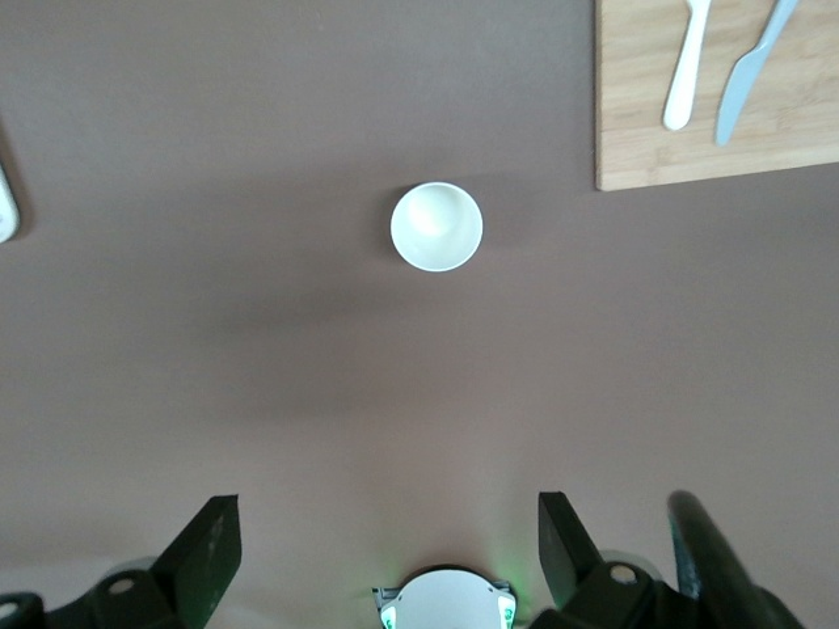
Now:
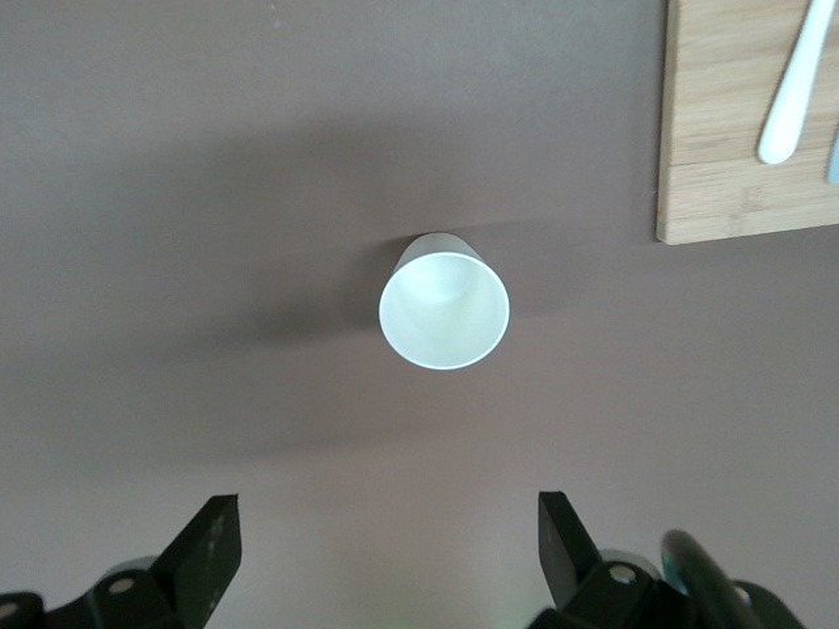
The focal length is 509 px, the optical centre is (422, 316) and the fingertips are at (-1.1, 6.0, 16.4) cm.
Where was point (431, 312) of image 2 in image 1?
[430, 242]
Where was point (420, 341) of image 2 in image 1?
[420, 255]
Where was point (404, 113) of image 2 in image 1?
[409, 92]
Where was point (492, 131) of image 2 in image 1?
[472, 106]
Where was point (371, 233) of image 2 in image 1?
[385, 182]
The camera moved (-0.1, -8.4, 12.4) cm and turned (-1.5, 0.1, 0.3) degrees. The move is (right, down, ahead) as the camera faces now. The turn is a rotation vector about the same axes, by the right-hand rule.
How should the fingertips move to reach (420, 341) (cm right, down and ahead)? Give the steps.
In image 1: (420, 255)
Lens distortion: small
With the camera's turn undone = (420, 255) rotated by (1.5, -0.1, -0.3) degrees = (419, 241)
Disparity in y = 241 - 341 = -100 px
Pixels from centre = 241 - 316 = -75 px
Depth = (focal length · move down - pixels from centre · move ahead) / disparity = (509 · (-8.4) - (-75) · 12.4) / (-100) = (-4275.6 - (-930)) / (-100) = -3345.6 / (-100) = 33.5 cm
Right of the camera = (x - centre x) · depth / focal length = (420 - 422) · 33.5 / 509 = -0.1 cm
Down from the camera = (y - centre y) · depth / focal length = (341 - 316) · 33.5 / 509 = 1.6 cm
Offset = (right, down, depth) - fingertips = (-0.1, 1.6, 33.5) - (-1.1, 6.0, 16.4) = (1.0, -4.4, 17.1) cm
Between the fingers? no
